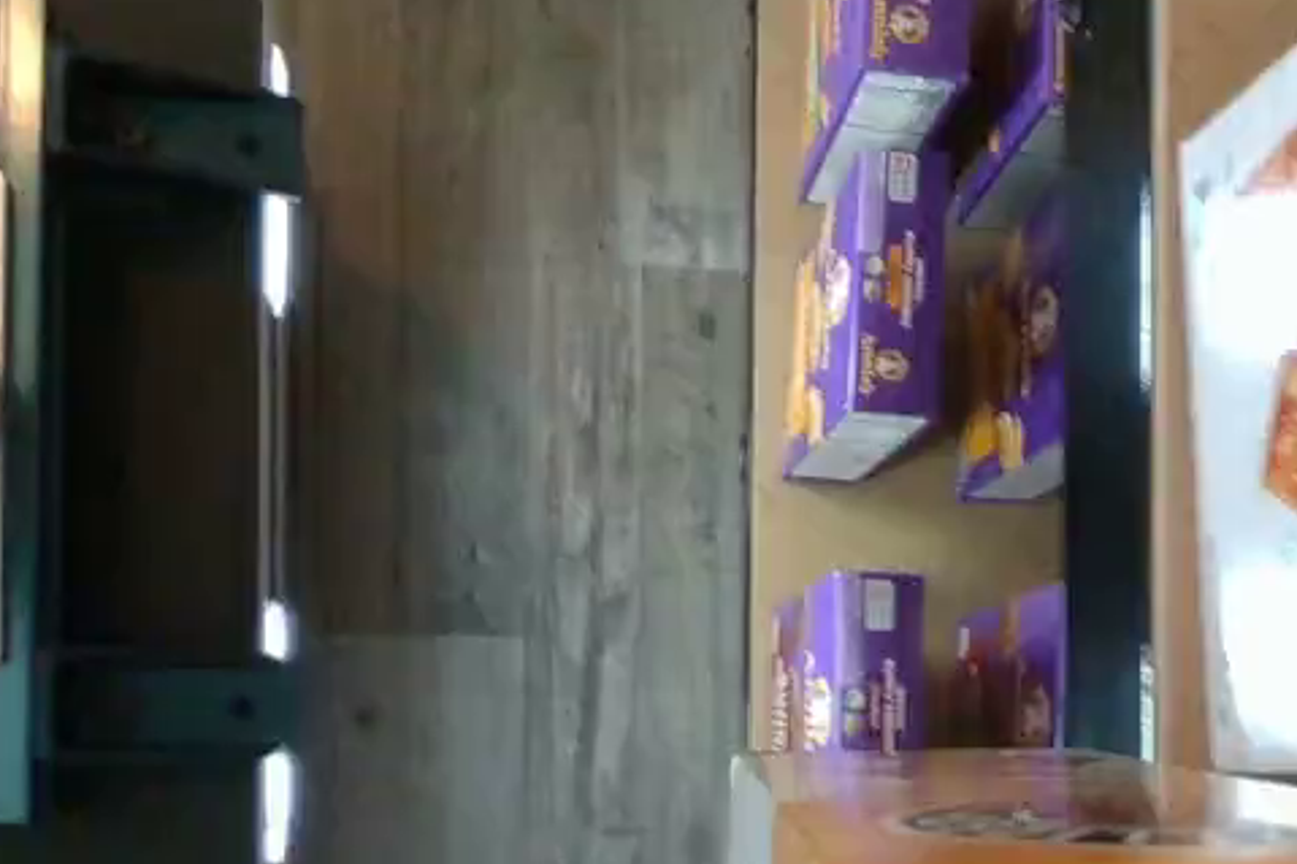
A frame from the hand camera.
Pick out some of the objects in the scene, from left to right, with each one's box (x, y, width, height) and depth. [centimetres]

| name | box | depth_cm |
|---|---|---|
| purple snack box | [769, 599, 35, 154] | 94.6 |
| purple snack box | [783, 152, 167, 330] | 82.8 |
| purple snack box | [801, 571, 122, 182] | 81.2 |
| purple snack box | [959, 195, 108, 306] | 92.7 |
| purple snack box | [1013, 585, 54, 163] | 86.6 |

